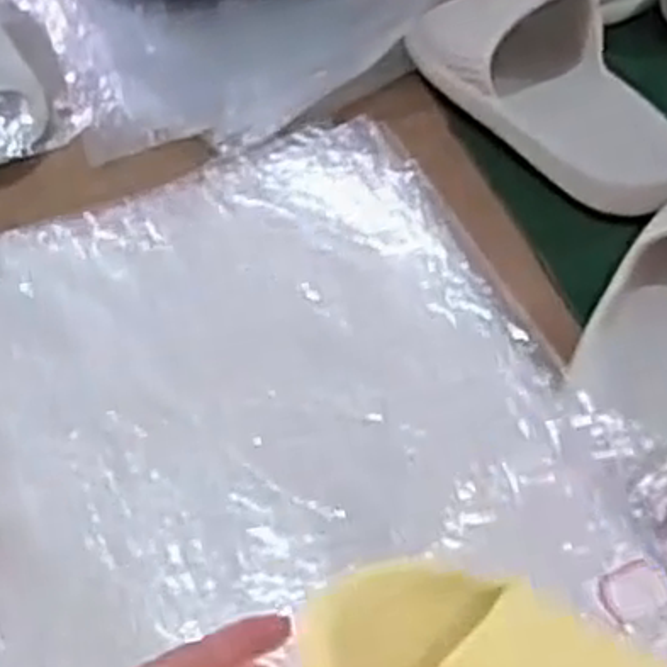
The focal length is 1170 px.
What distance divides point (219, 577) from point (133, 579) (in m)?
0.04

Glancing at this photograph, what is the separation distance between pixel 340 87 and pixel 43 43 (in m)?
0.24

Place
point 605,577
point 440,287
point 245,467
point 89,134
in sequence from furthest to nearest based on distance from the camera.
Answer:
point 89,134
point 440,287
point 245,467
point 605,577

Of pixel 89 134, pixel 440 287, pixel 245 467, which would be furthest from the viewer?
pixel 89 134

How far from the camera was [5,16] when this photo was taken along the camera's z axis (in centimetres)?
91.3

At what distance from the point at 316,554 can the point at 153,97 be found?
0.42 m

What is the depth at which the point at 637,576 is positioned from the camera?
479 mm

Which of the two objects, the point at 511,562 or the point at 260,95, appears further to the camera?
the point at 260,95

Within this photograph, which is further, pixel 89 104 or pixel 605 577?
pixel 89 104

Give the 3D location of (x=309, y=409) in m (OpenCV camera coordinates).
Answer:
(-0.012, 0.037, 0.580)

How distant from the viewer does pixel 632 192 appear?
706 mm

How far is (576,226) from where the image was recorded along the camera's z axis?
74.5cm

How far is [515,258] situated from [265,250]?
164 mm

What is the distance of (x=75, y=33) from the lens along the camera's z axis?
885 millimetres

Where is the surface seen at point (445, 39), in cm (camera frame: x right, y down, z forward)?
(7.8, -20.6, 82.0)

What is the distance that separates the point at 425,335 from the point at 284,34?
372 millimetres

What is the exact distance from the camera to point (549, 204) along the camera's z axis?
75.9 cm

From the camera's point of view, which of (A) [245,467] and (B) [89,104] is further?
(B) [89,104]

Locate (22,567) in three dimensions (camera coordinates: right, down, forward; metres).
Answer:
(-0.136, 0.102, 0.507)

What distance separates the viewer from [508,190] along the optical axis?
779 mm

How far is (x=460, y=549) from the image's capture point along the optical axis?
49.5cm

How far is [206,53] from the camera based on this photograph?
87.8cm

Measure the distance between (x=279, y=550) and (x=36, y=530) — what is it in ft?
0.36
